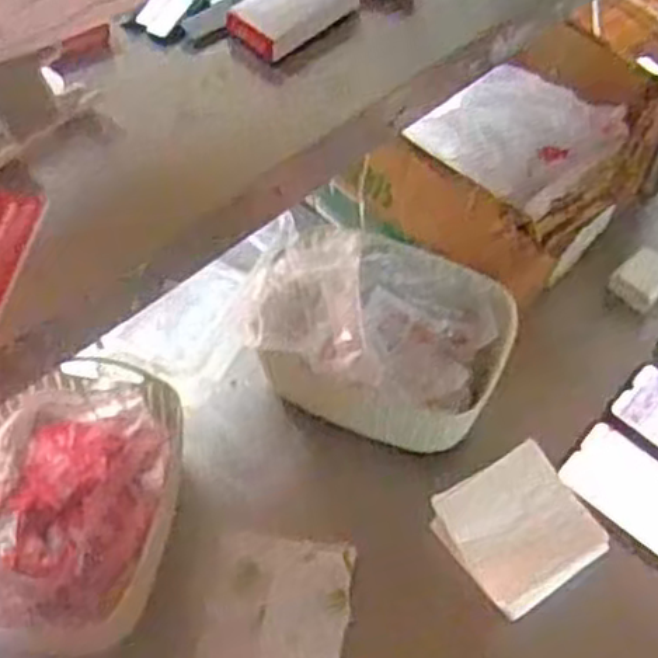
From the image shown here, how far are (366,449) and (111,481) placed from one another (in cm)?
23.5

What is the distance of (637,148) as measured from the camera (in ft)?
2.815

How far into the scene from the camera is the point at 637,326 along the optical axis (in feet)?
3.062

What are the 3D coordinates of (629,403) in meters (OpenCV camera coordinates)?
(0.266, 0.066, 0.867)

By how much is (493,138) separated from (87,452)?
0.445 m

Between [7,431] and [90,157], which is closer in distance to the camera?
[90,157]

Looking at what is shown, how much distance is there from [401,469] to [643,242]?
330 millimetres

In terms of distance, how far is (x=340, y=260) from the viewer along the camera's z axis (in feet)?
2.657

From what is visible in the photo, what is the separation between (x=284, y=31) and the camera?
0.532m

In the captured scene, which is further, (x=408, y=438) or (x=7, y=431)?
(x=408, y=438)

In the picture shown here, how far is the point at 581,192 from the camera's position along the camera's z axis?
2.611 feet

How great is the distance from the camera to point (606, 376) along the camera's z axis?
3.100 ft

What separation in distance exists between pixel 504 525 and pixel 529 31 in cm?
38.2

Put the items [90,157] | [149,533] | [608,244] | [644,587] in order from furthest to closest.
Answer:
[608,244] > [644,587] > [149,533] > [90,157]

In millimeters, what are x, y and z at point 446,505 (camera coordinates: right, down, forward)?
(93, 138, 780)

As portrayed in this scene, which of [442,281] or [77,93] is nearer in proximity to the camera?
[77,93]

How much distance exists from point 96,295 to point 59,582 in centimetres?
27.9

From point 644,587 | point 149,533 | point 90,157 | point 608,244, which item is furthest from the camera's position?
point 608,244

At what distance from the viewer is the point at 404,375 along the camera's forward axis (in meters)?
0.852

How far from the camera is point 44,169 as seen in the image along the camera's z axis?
0.481m

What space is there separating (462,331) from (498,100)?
0.212m

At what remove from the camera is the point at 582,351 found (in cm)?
94.7

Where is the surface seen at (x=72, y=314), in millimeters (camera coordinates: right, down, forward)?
(-118, -7, 464)
